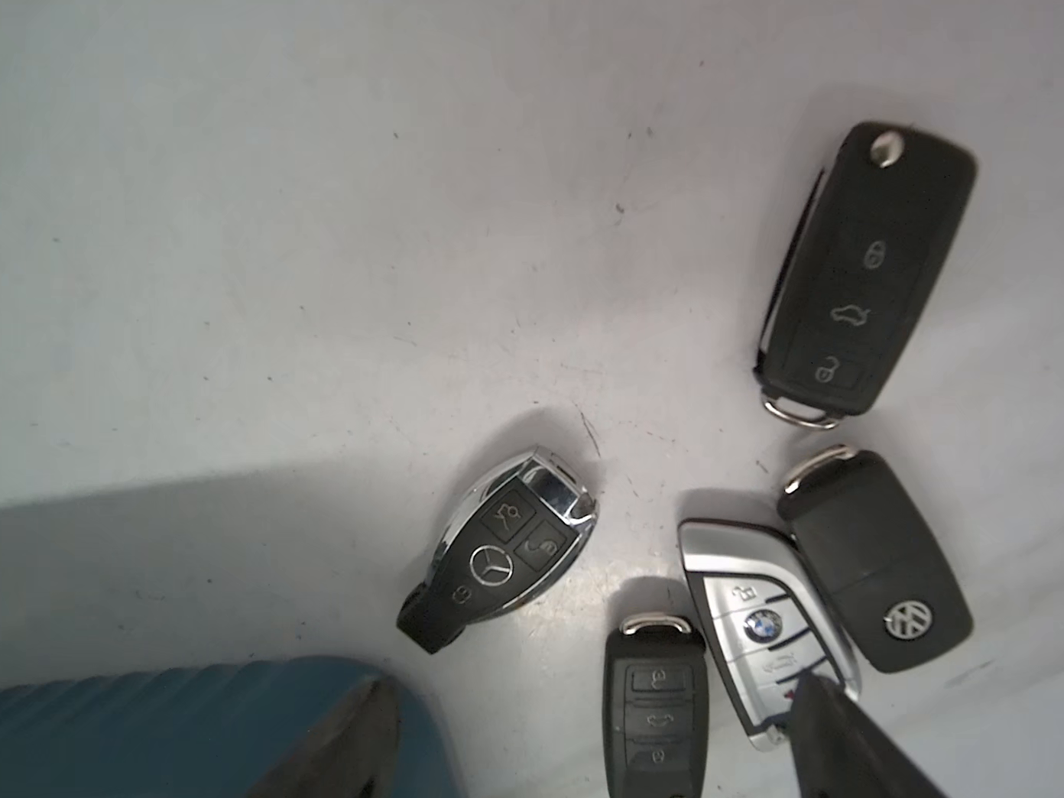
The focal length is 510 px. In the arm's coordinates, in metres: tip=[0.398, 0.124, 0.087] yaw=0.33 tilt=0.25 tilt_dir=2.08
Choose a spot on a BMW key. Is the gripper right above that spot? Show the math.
BMW key: at (778, 638)
Where the gripper would land: (610, 536)
Error right in the picture: about 0.051 m
Error up in the picture: about -0.025 m
Picture right, in the arm's axes = (cos(yaw), sin(yaw)) = (cos(0.33), sin(0.33)) = (0.946, 0.324)
Picture up, in the arm's axes = (-sin(yaw), cos(yaw)) = (-0.324, 0.946)
Move = error right * picture right + error up * picture up = 0.051 * (0.946, 0.324) + (-0.025) * (-0.324, 0.946) = (0.056, -0.007) m
Goal = tip + move = (0.398, 0.124) + (0.056, -0.007) = (0.454, 0.117) m
Distance to move = sqrt(0.056^2 + (-0.007)^2) = 0.056 m
Lined up (within 0.02 m)? 0.056 >= 0.02, so no
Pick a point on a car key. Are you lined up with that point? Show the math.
Car key: at (885, 205)
Where the gripper would land: (610, 536)
Error right in the picture: about 0.063 m
Error up in the picture: about 0.088 m
Picture right, in the arm's axes = (cos(yaw), sin(yaw)) = (cos(0.33), sin(0.33)) = (0.946, 0.324)
Picture up, in the arm's axes = (-sin(yaw), cos(yaw)) = (-0.324, 0.946)
Move = error right * picture right + error up * picture up = 0.063 * (0.946, 0.324) + 0.088 * (-0.324, 0.946) = (0.031, 0.104) m
Goal = tip + move = (0.398, 0.124) + (0.031, 0.104) = (0.429, 0.228) m
Distance to move = sqrt(0.031^2 + 0.104^2) = 0.109 m
Lined up (within 0.02 m)? 0.109 >= 0.02, so no
